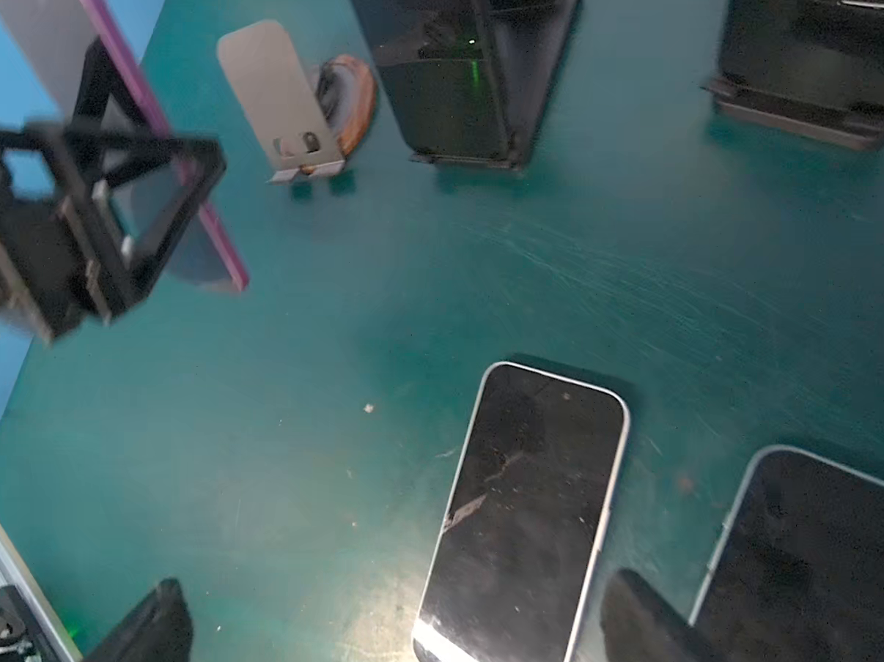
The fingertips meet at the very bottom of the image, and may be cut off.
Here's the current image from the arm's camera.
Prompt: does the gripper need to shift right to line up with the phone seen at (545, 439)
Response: Yes

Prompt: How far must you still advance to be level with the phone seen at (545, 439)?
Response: Something like 0.132 metres.

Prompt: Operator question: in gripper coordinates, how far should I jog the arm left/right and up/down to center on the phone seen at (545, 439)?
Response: Go 0.080 metres right and 0.059 metres down.

